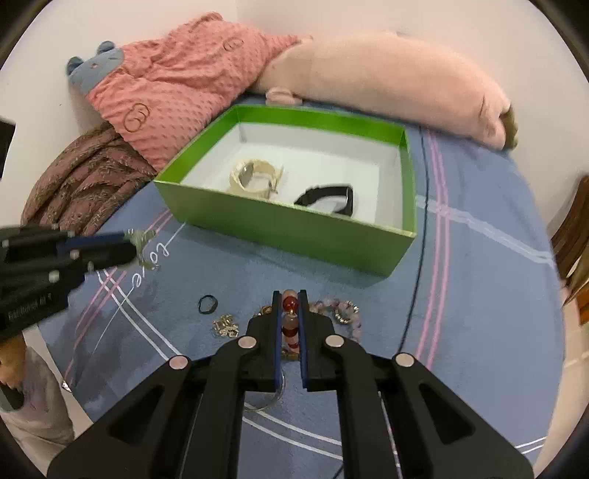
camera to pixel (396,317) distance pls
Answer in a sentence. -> Seen from the camera, pixel (396,317) lies at a depth of 19.6 centimetres.
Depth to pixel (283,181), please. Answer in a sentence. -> Looking through the camera, pixel (283,181) is about 31.0 centimetres away.
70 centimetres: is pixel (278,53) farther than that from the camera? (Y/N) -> N
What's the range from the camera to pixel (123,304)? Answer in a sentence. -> The camera sees pixel (123,304) at a depth of 21.0 centimetres.
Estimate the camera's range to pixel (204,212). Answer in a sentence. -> The camera is separated from pixel (204,212) by 23.8 centimetres.
